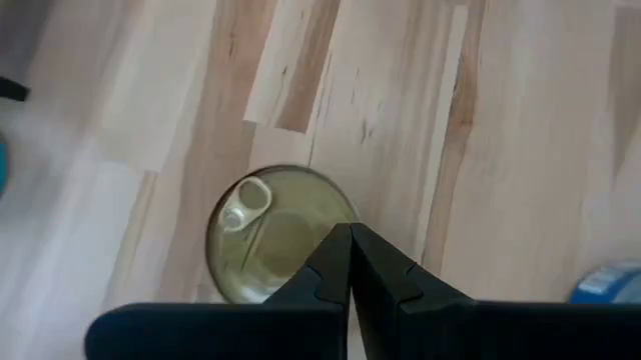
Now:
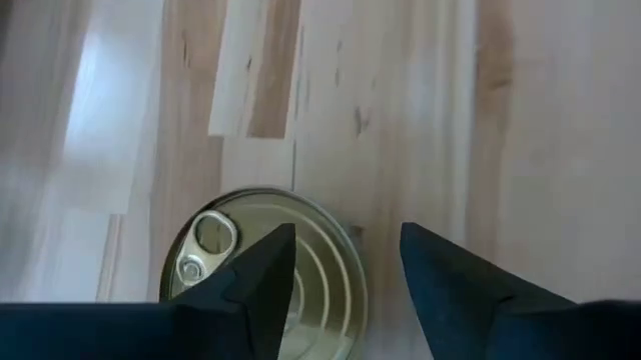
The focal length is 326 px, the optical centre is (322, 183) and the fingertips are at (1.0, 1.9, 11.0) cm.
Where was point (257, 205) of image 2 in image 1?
[290, 178]
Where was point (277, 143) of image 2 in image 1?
[300, 135]
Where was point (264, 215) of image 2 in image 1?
[295, 186]
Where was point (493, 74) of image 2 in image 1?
[462, 115]
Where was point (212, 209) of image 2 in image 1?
[255, 176]
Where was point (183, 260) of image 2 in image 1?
[226, 211]
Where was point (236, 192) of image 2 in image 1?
[273, 166]
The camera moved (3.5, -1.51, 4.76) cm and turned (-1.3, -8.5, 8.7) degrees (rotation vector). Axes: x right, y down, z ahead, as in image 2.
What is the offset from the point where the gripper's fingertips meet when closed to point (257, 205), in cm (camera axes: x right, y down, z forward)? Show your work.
Match in image 1: (290, 178)
Lens distortion: small
Corrected for the turn = (290, 178) rotated by (1.3, 8.5, -8.7) degrees = (337, 172)
Parallax in x = 337 - 257 = 80 px
Pixels from centre = 337 - 322 = 15 px
Depth = (focal length * move right - pixels from centre * move ahead) / parallax = (326 * 3.5 - 15 * 4.76) / 80 = (1141 - 71.4) / 80 = 1069.6 / 80 = 13.4 cm
Right of the camera = (x - centre x) * depth / focal length = (257 - 322) * 13.4 / 326 = -2.7 cm
Down from the camera = (y - centre y) * depth / focal length = (205 - 183) * 13.4 / 326 = 0.9 cm
Offset = (right, down, depth) - fingertips = (-2.7, 0.9, 13.4) - (1.0, 1.9, 11.0) = (-3.7, -1.0, 2.4) cm
Between the fingers? no
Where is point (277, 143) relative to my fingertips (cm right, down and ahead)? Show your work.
Match in image 1: (300, 135)
Lens distortion: small
Corrected for the turn = (300, 135) rotated by (1.3, 8.5, -8.7) degrees = (341, 128)
Parallax in x = 341 - 277 = 64 px
Pixels from centre = 341 - 322 = 19 px
Depth = (focal length * move right - pixels from centre * move ahead) / parallax = (326 * 3.5 - 19 * 4.76) / 64 = (1141 - 90.44) / 64 = 1050.56 / 64 = 16.4 cm
Right of the camera = (x - centre x) * depth / focal length = (277 - 322) * 16.4 / 326 = -2.3 cm
Down from the camera = (y - centre y) * depth / focal length = (143 - 183) * 16.4 / 326 = -2.0 cm
Offset = (right, down, depth) - fingertips = (-2.3, -2.0, 16.4) - (1.0, 1.9, 11.0) = (-3.3, -3.9, 5.4) cm
Between the fingers? no
